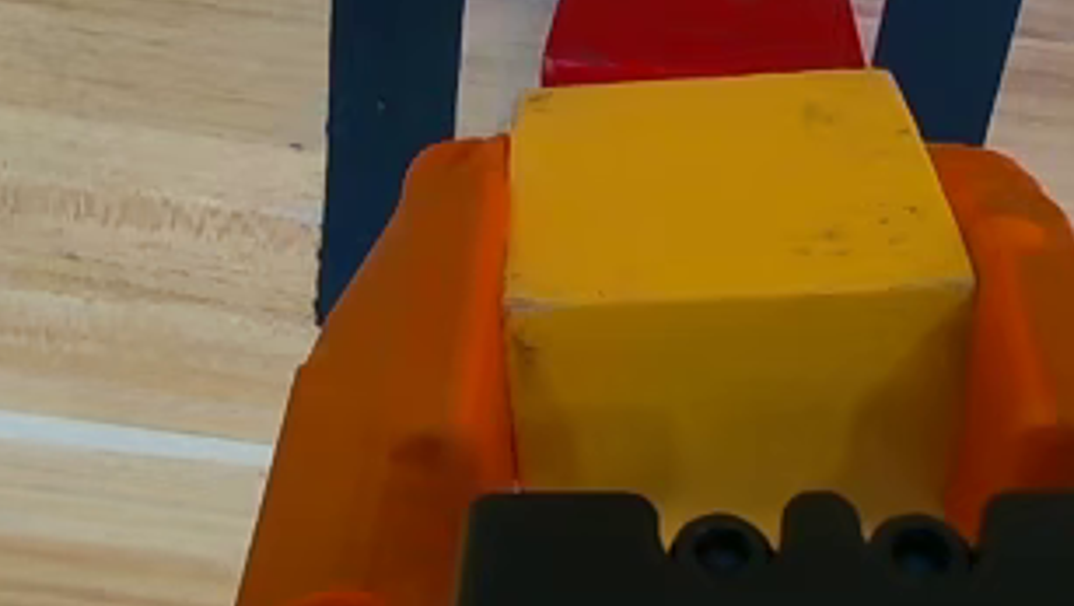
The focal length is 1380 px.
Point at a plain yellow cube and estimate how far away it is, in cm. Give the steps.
Location: (739, 260)
Endpoints: (507, 316), (972, 292)
Size in the image = √((972 - 507)² + (316 - 292)²) = 466 px
Physical size ≈ 3.9 cm
Depth = focal length · physical size / size in the image = 1380 · 3.9 / 466 = 11.5 cm
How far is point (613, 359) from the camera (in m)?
0.12
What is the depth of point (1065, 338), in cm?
10.8
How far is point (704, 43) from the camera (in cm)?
17.2
